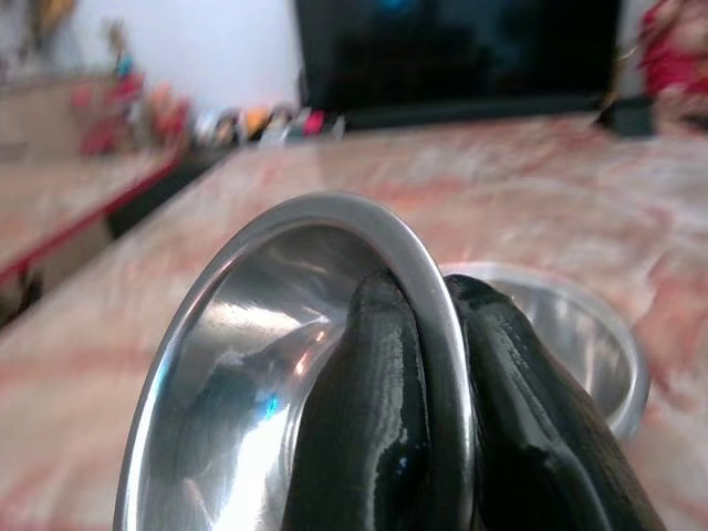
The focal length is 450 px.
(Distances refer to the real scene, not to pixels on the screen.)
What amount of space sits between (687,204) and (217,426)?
0.58 metres

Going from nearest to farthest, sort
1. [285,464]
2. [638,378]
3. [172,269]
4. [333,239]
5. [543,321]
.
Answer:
[333,239]
[285,464]
[638,378]
[543,321]
[172,269]

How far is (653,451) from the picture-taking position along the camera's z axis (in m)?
0.25

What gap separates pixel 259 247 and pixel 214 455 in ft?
0.22

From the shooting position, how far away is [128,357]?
1.284 feet

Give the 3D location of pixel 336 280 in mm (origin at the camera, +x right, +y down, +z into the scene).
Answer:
(-5, 7, 136)

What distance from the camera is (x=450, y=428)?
0.06m

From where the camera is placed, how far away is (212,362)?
0.494ft

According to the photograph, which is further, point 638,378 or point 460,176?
point 460,176

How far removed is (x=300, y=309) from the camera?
14.9cm

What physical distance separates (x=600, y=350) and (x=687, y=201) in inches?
14.30

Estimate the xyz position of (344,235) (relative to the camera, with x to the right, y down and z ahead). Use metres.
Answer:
(-0.002, -0.006, 0.111)

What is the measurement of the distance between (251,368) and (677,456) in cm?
24.5

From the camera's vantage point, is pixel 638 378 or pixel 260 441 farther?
pixel 638 378

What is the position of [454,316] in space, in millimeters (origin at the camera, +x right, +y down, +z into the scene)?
(16, 9, 72)

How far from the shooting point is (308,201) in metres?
0.12

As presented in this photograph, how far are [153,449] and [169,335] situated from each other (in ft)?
0.12

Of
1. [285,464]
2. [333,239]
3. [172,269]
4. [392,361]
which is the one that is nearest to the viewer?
[392,361]

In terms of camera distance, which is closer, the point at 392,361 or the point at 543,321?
the point at 392,361

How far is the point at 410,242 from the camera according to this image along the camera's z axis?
8.7cm

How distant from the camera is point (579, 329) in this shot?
0.29 m

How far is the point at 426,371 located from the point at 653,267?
1.415 ft

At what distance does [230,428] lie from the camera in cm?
14.5
